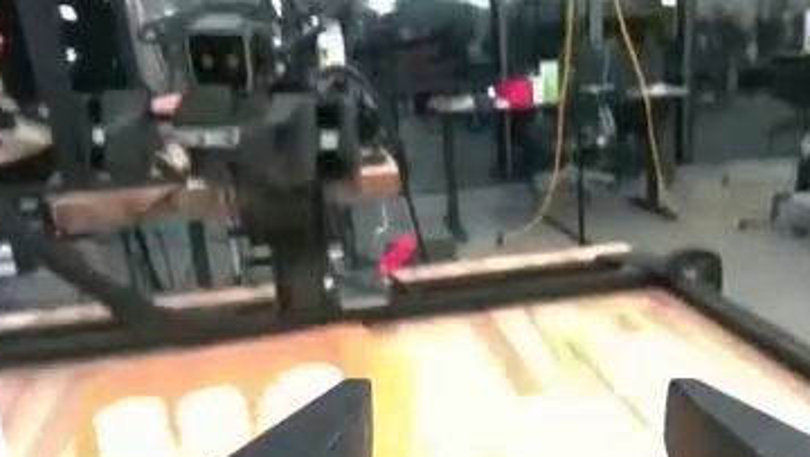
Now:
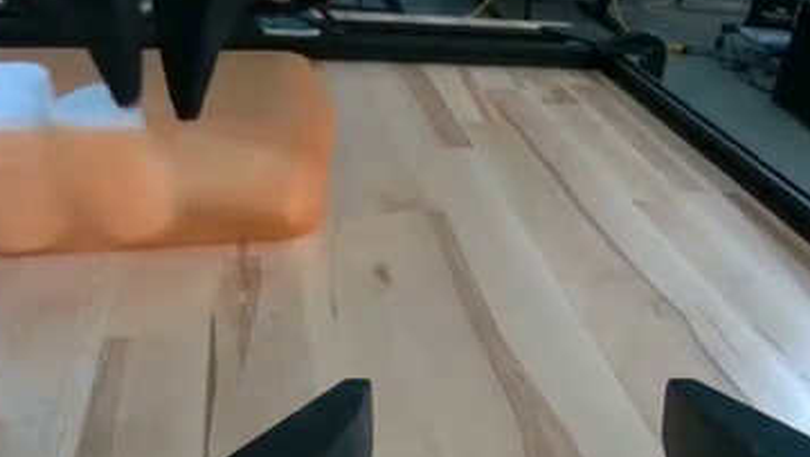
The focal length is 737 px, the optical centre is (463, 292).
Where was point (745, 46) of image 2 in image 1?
[802, 212]
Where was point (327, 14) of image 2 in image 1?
[395, 278]
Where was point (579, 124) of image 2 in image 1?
[649, 351]
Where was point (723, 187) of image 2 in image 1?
[807, 399]
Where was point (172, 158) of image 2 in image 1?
out of view
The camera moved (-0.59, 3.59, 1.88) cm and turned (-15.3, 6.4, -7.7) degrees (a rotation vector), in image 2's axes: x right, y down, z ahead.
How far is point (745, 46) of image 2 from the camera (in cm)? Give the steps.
Same point in image 1: (802, 212)
Lens distortion: small
With the camera's turn undone = (802, 212) rotated by (15.3, -6.4, 7.7) degrees = (744, 54)
Parallax in y = 54 − 46 = 8 px, too small to triangulate
Depth by eye ≈ 373.5 cm
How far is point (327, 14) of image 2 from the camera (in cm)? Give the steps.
Same point in image 1: (395, 278)
Lens distortion: small
With the camera's turn undone = (395, 278) rotated by (15.3, -6.4, 7.7) degrees = (322, 58)
Parallax in y = 58 − 14 = 44 px
Pixels from centre = 58 − 292 = -234 px
Depth = (focal length × move down − pixels from centre × move ahead) / parallax = (737 × 3.59 − (-234) × 1.88) / 44 = (2645.83 − (-439.92)) / 44 = 3085.75 / 44 = 70.1 cm
